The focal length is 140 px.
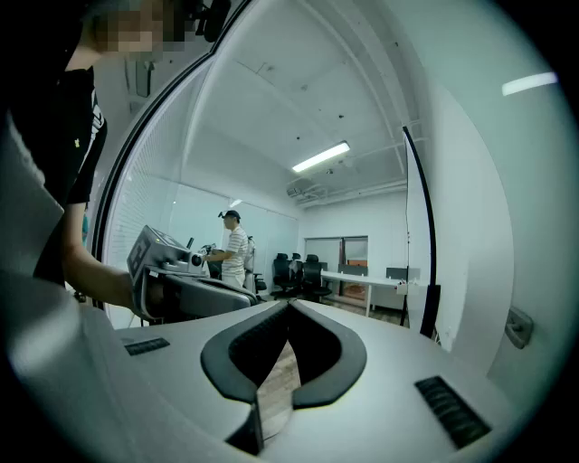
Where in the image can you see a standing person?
(236, 252)

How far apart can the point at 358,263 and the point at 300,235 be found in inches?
77.56

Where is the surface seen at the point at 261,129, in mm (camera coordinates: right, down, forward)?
(-613, -2164, 2478)

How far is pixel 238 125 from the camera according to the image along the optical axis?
92.80 inches

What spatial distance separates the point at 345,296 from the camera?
3361mm

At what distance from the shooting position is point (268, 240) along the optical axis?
355.5 cm

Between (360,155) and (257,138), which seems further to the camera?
(257,138)

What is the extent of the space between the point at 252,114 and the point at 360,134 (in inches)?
84.24

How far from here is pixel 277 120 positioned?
88.35 inches

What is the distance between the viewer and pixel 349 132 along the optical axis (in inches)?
86.51

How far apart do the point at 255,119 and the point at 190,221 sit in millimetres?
2402

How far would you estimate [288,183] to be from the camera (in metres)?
3.311

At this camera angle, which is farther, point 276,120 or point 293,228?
point 293,228

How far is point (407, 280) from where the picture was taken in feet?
3.505

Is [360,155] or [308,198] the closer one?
[360,155]

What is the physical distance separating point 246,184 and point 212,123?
1630 millimetres

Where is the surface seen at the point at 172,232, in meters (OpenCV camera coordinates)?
(-2.187, 0.036, 2.072)

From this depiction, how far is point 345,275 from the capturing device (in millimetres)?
2970
